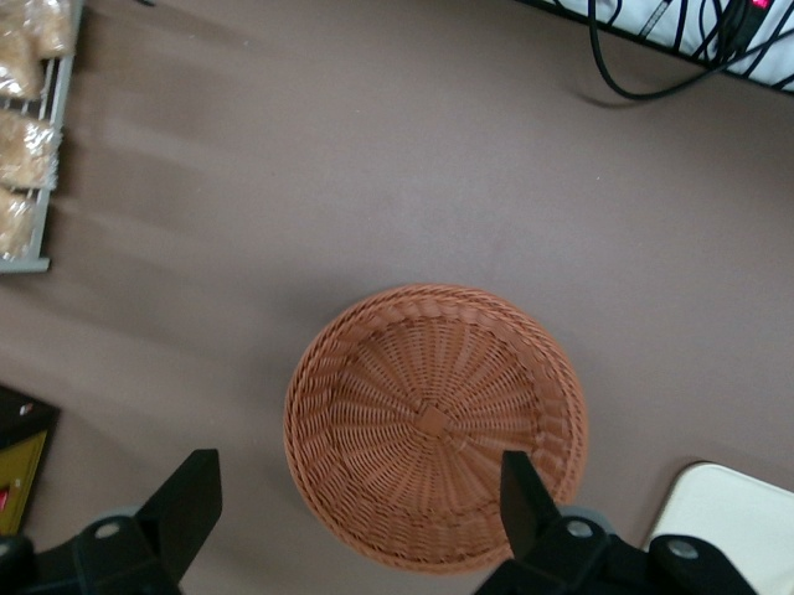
Relative to the gripper, the round reddish-brown wicker basket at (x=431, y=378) is on the right.
The distance between the lens and the round reddish-brown wicker basket is 0.505 meters.
